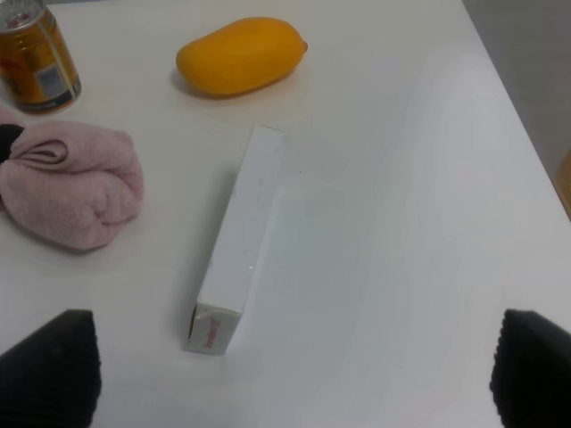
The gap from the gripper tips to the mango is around 17 in.
